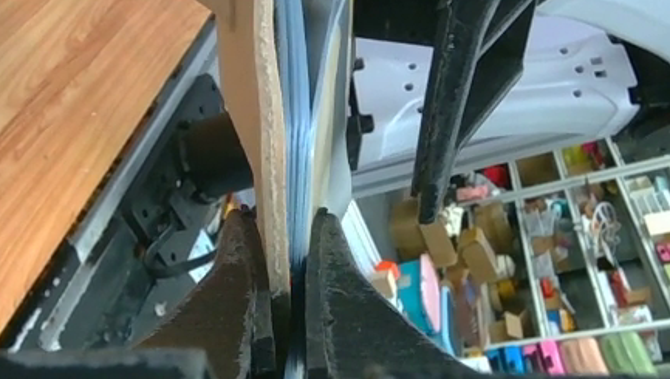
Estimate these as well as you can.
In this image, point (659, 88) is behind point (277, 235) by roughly 34.6 centimeters.
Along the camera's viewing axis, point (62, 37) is 41.3 centimeters out.
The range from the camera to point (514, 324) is 482.0 centimeters.
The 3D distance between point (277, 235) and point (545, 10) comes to 27.8 centimeters.
